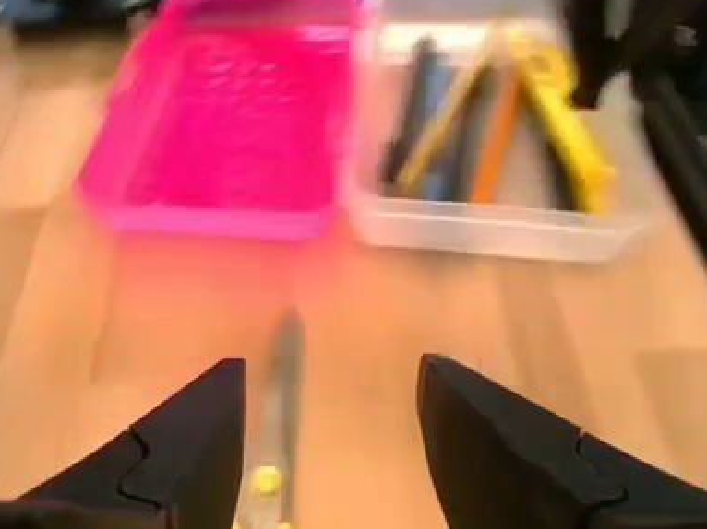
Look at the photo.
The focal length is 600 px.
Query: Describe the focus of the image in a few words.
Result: Blurry and out of focus
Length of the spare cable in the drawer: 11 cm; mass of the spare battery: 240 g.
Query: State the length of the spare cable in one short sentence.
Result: The spare cable is 11 cm long.
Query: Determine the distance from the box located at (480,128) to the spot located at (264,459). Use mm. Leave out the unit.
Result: 214
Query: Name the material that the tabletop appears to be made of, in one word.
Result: Wood
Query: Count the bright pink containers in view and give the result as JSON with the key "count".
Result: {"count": 1}
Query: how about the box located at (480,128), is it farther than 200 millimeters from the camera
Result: yes
